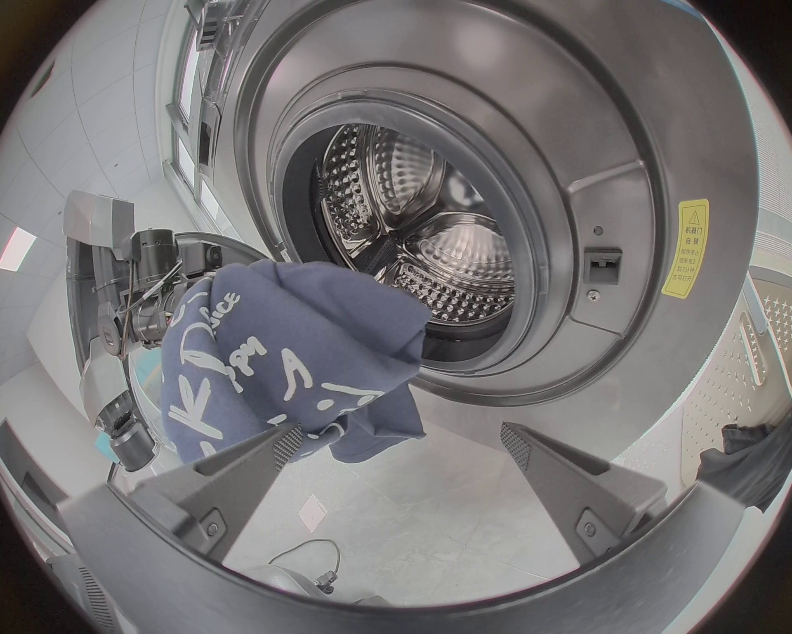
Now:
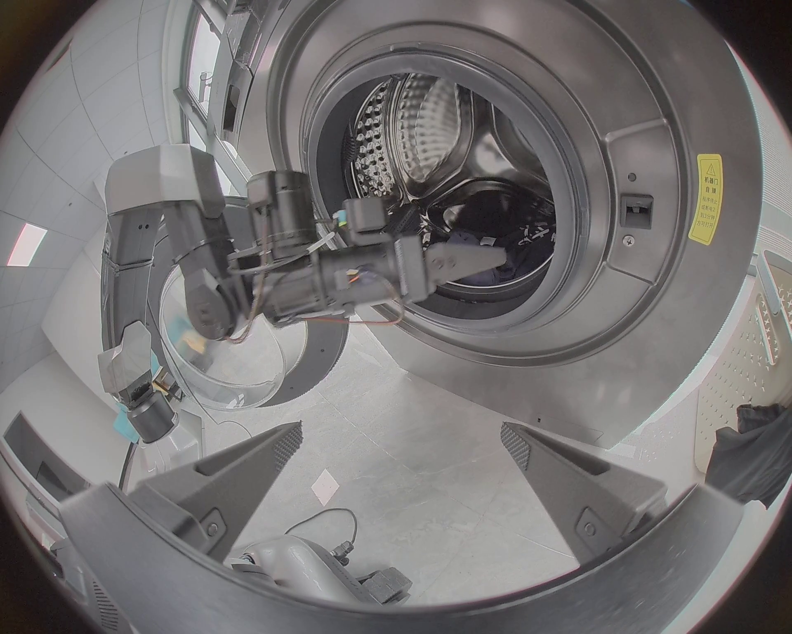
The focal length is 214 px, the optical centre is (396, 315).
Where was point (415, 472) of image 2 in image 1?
[396, 503]
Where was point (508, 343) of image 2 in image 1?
[478, 383]
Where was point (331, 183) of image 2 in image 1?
[301, 223]
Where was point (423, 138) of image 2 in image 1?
[400, 170]
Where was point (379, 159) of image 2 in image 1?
[356, 191]
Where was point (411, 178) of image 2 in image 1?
[388, 210]
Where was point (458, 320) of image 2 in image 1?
[428, 360]
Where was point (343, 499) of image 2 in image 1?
[325, 530]
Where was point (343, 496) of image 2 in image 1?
[325, 527]
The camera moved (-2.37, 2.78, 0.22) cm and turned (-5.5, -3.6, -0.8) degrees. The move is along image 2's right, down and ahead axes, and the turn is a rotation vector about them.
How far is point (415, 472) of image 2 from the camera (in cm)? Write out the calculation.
Same point in image 1: (396, 503)
Lens distortion: too large to triangulate
Depth by eye ≈ 44.4 cm
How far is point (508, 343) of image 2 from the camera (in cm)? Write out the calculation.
Same point in image 1: (478, 383)
Lens distortion: too large to triangulate
Depth by eye ≈ 25.5 cm
